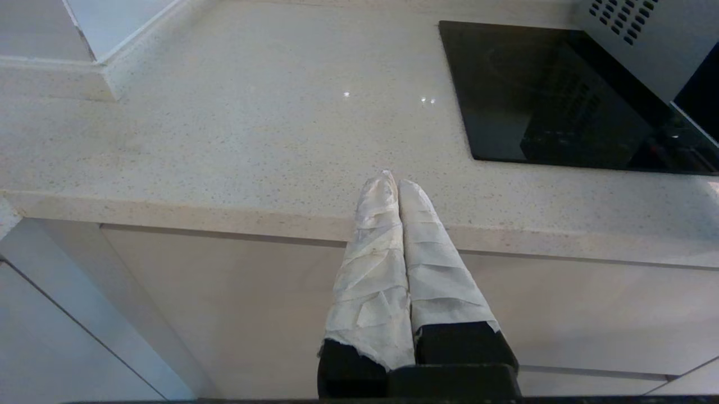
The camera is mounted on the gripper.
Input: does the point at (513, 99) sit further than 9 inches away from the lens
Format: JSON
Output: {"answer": true}
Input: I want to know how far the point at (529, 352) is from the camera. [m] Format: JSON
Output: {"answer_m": 0.581}
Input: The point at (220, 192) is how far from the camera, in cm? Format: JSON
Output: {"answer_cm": 40.1}
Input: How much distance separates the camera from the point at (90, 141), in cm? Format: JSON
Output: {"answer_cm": 45.9}
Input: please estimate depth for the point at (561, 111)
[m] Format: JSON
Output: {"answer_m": 0.510}
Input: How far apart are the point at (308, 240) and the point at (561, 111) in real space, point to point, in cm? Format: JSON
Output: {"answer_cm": 39.3}
